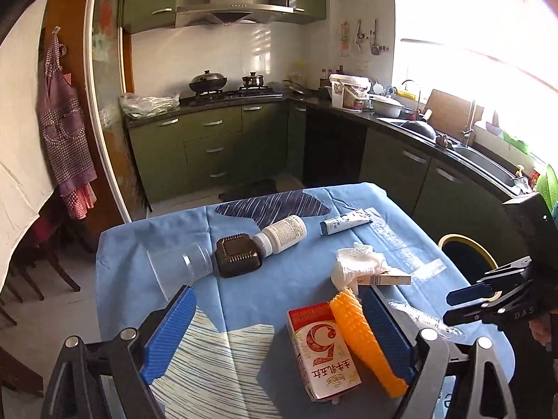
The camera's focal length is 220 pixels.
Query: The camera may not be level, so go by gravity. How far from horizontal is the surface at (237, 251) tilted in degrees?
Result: 6
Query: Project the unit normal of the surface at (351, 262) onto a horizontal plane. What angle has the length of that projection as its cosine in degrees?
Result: 82
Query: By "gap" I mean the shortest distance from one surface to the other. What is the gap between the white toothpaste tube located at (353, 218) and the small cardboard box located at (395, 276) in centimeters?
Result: 12.9
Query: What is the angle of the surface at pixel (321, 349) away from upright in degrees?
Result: 86
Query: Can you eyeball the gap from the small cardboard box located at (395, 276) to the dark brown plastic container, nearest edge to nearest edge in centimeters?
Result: 14.4
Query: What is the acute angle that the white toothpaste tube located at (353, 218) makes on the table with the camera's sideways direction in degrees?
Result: 24
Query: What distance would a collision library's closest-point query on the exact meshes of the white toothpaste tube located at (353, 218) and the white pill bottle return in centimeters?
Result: 4.1
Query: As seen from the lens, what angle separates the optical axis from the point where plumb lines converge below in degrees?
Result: 55
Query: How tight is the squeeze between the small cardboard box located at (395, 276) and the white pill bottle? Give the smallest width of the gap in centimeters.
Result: 12.1
